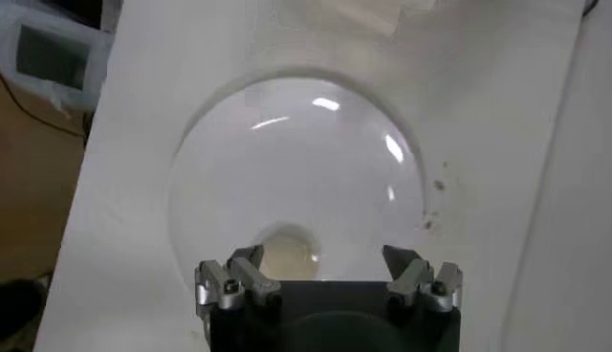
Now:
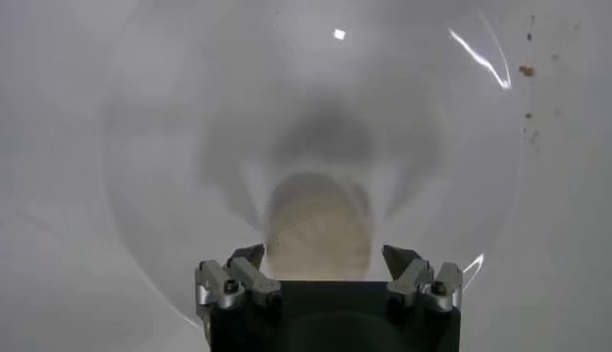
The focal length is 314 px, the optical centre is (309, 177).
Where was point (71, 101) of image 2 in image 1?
[153, 151]
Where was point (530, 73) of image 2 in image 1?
[441, 187]
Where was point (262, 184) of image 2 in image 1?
[257, 223]
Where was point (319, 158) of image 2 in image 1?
[296, 215]
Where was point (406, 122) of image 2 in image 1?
[355, 203]
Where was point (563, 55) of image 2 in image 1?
[464, 180]
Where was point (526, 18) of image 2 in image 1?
[444, 153]
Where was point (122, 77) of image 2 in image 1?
[189, 147]
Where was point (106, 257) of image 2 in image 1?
[151, 249]
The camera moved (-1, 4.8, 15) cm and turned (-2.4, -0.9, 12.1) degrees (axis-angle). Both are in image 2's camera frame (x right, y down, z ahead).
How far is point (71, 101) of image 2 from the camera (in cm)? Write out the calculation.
Same point in image 1: (153, 151)
Lens distortion: small
Corrected for the turn = (153, 151) rotated by (2.4, 0.9, -12.1) degrees = (155, 171)
Disparity in x = 155 − 71 = 84 px
Pixels from centre = 155 − 309 = -154 px
Depth = (focal length × move right − pixels from centre × move ahead) ÷ disparity = (314 × (-1) − (-154) × 15) ÷ 84 = (-314 − (-2310)) ÷ 84 = 1996 ÷ 84 = 23.8 cm
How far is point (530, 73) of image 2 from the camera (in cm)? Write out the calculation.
Same point in image 1: (441, 187)
Lens distortion: small
Corrected for the turn = (441, 187) rotated by (2.4, 0.9, -12.1) degrees = (445, 145)
Disparity in x = 445 − 530 = -85 px
Pixels from centre = 445 − 309 = 136 px
Depth = (focal length × move right − pixels from centre × move ahead) ÷ disparity = (314 × (-1) − 136 × 15) ÷ (-85) = (-314 − 2040) ÷ (-85) = -2354 ÷ (-85) = 27.7 cm
